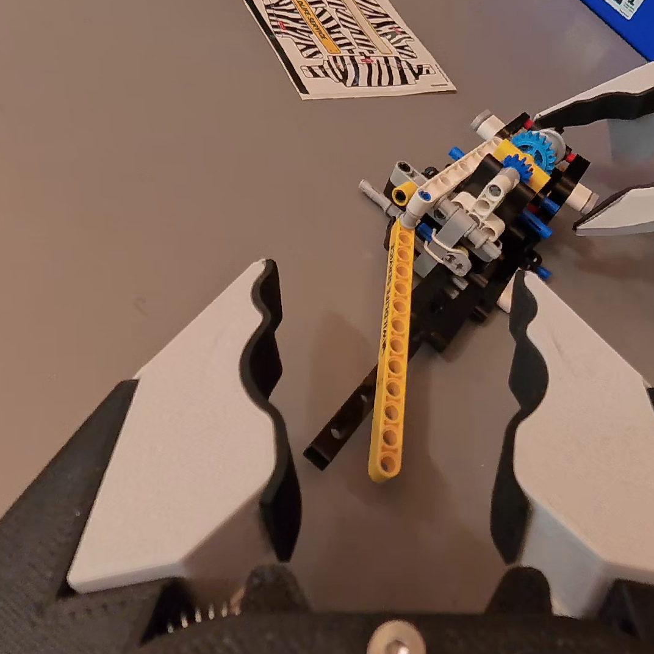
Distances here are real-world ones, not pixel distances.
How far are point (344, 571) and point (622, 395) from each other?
0.104 metres

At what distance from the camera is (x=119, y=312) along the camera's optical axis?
175 mm

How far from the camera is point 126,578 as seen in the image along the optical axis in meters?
0.066

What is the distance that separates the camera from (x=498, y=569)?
0.161 m

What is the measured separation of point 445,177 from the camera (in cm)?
18.7

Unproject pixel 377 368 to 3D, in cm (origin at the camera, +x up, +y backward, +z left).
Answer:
(-1.4, -17.1, -2.0)

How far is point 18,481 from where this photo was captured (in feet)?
0.478

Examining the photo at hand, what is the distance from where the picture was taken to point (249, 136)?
229mm

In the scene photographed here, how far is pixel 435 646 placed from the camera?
50 mm

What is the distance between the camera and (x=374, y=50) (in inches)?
11.35

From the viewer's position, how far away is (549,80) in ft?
1.097

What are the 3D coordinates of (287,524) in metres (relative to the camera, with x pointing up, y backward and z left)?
(-0.029, -0.075, 0.005)

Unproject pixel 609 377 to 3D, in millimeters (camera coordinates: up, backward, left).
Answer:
(-10, -85, -54)
